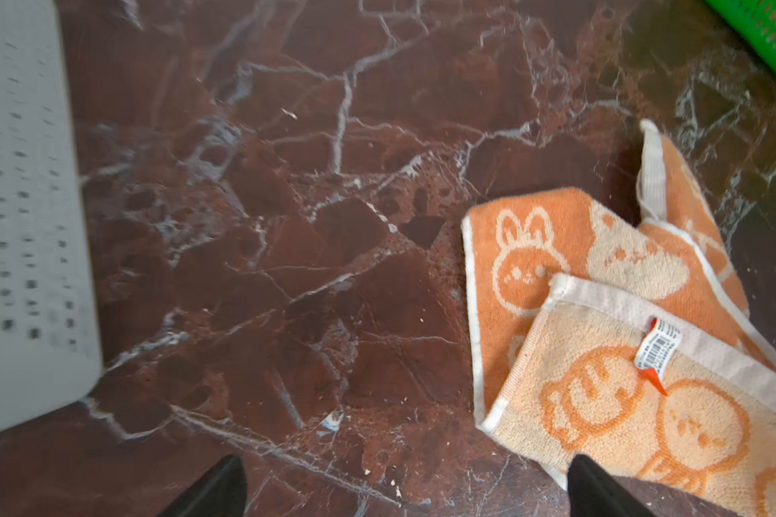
need to line the fingers up with the cloth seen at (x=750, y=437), which way, left or right?
Right.
Identify whether the white basket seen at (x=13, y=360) is left or right of the gripper in the image.
Left.
find the forward offset of the white basket from the fingertips along the approach axis
4.2 centimeters.
